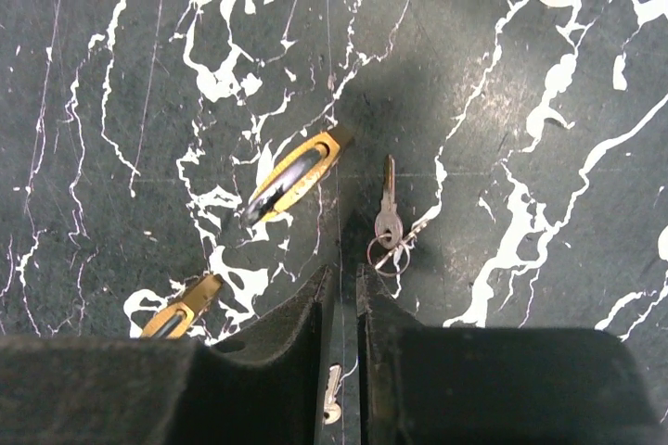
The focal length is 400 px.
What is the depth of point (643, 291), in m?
0.16
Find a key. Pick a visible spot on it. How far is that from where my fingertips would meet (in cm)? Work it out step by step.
Where the fingertips would meet: at (343, 274), depth ~ 14.9 cm
Key: at (389, 229), depth ~ 16.1 cm
Forward = object depth - fingertip depth = 16.1 - 14.9 = 1.2 cm
Right of the fingertips ~ 1.8 cm
Down from the fingertips ~ -1.6 cm
Total distance = sqrt(forward**2 + right**2 + down**2) = sqrt(1.2**2 + 1.8**2 + (-1.6)**2) = 2.7 cm
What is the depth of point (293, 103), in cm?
14.9
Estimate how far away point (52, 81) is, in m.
0.15
